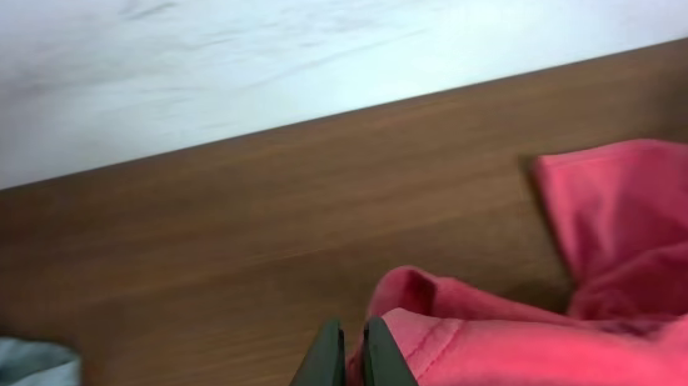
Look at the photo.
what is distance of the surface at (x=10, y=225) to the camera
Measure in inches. 16.9 inches
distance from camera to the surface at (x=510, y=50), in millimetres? 422 millimetres
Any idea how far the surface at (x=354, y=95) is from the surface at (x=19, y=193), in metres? 0.373 metres
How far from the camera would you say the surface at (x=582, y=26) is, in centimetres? 41.1 centimetres
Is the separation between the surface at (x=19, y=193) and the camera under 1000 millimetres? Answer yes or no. yes
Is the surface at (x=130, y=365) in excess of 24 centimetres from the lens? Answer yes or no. yes
